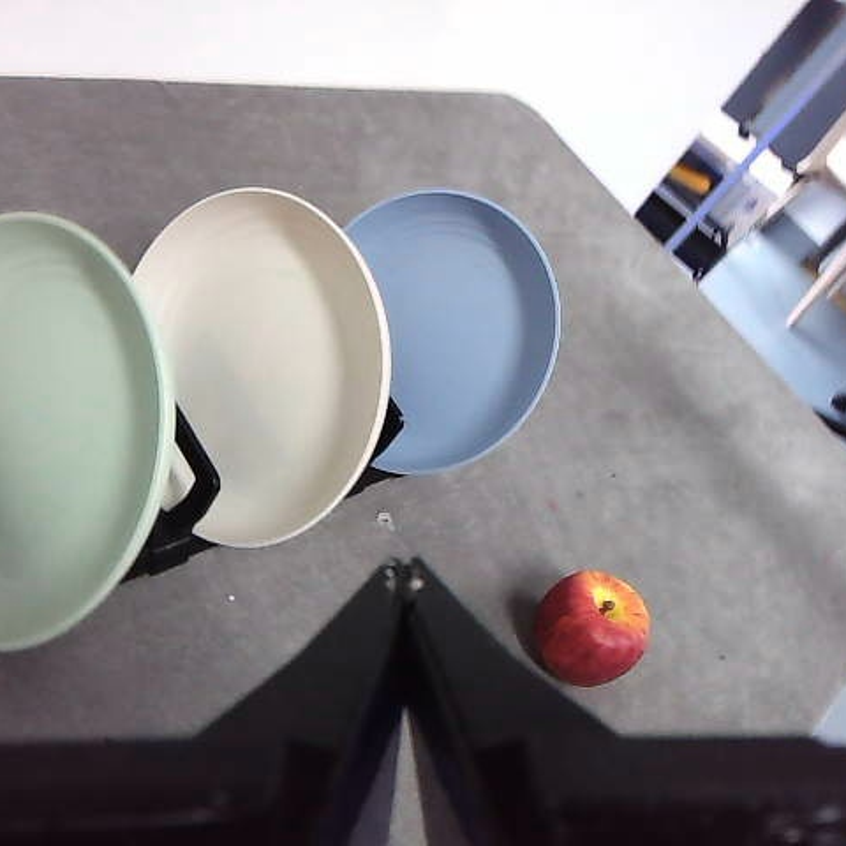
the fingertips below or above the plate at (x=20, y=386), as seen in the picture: below
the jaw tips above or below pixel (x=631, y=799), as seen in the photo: above
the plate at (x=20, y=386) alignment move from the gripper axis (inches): left by 7.5 and down by 2.0
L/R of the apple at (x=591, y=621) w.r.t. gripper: right
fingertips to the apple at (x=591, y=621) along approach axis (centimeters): 33.3
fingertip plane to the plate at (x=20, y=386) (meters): 0.277
